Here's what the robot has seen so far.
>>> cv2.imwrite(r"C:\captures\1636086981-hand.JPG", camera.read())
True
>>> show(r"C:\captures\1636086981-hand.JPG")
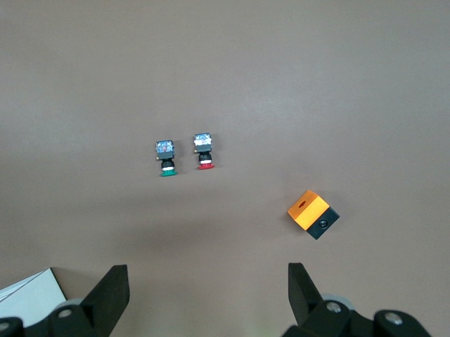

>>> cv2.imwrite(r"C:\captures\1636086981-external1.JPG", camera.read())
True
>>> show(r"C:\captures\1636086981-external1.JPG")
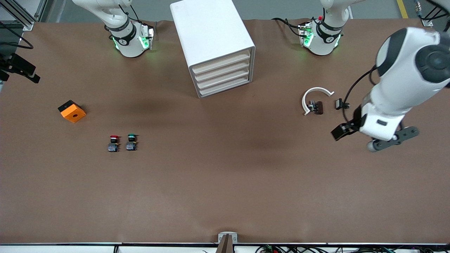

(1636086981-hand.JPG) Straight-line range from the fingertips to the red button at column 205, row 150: forty-five centimetres.
